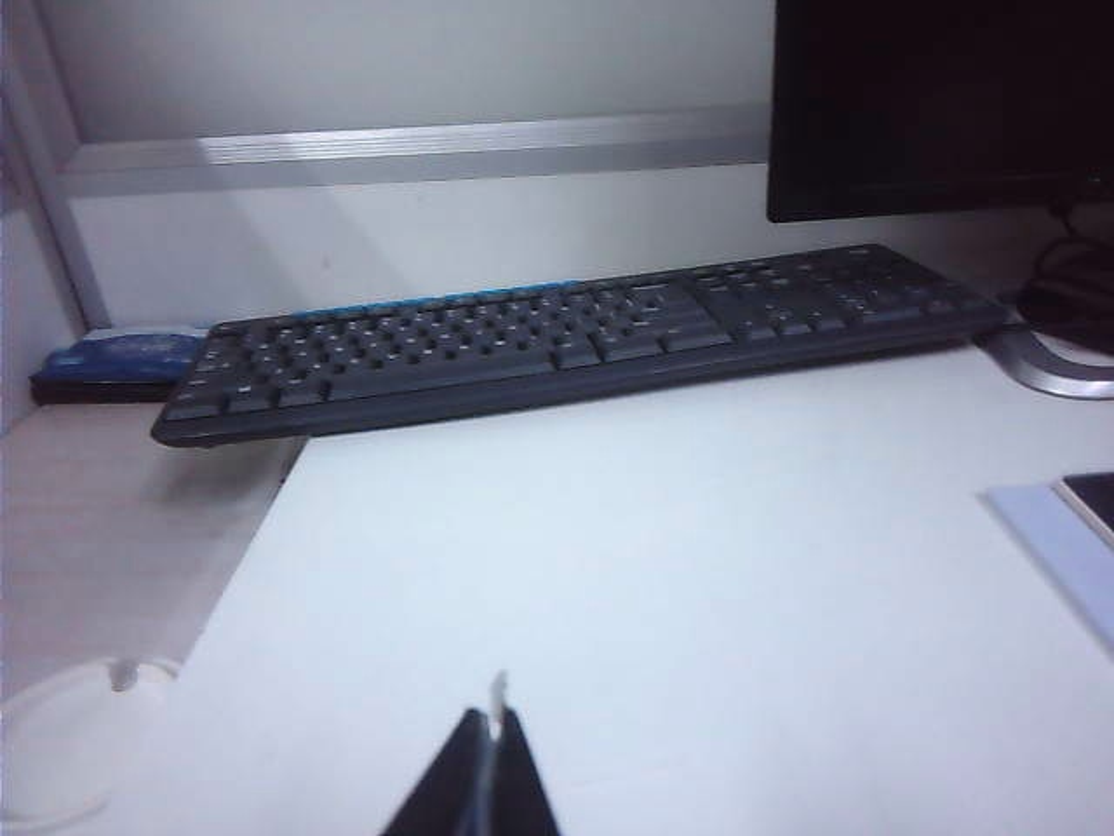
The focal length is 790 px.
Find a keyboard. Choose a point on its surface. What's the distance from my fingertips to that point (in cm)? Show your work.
Where the fingertips would meet: at (494, 737), depth ≈ 9.5 cm
Keyboard: at (389, 364), depth ≈ 40.7 cm
Ahead = object depth - fingertip depth = 40.7 - 9.5 = 31.2 cm
Right of the fingertips ≈ -8.5 cm
Down from the fingertips ≈ -6.6 cm
Total distance = sqrt(ahead^2 + right^2 + down^2) = sqrt(31.2^2 + (-8.5)^2 + (-6.6)^2) = 33.0 cm
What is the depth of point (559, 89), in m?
0.555
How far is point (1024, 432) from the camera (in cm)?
35.9
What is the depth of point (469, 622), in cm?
27.1
